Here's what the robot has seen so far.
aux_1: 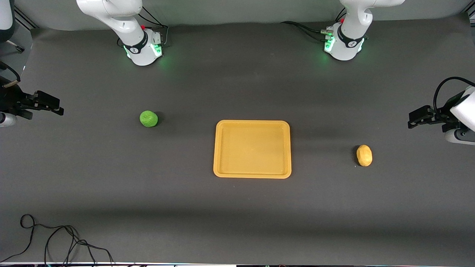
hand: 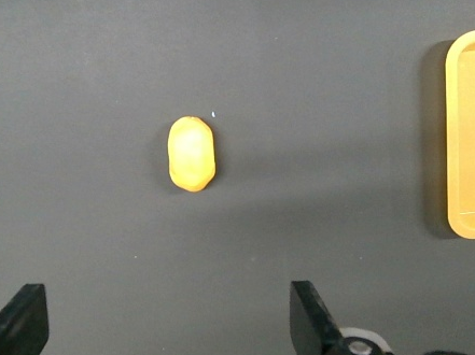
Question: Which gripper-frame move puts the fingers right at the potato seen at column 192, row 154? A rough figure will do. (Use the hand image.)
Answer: 1 centimeter right, 3 centimeters up, 32 centimeters forward

